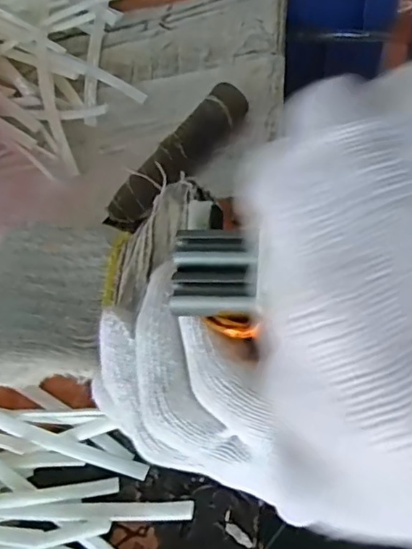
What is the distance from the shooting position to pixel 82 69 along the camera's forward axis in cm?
43.0

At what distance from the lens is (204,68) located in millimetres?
441

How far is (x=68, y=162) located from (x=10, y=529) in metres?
0.248

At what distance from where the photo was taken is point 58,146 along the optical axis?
0.433 metres

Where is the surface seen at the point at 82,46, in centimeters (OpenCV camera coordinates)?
(-10.0, -19.7, 47.4)

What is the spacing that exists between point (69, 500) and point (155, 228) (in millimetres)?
185

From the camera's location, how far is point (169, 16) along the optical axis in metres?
0.465

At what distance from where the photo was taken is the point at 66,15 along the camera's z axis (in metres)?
0.455

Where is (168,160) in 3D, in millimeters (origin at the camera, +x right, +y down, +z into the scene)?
(-23, -84, 392)

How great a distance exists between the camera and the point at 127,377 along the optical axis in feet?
0.726

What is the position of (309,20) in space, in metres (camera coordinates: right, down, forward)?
(0.154, -0.372, 0.738)

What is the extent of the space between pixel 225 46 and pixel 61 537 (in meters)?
0.371

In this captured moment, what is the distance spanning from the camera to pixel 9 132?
0.439m

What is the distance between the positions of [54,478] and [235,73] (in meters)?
0.319

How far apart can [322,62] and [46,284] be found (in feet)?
2.182

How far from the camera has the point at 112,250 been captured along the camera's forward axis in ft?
0.909

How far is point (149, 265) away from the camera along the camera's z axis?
0.258 m
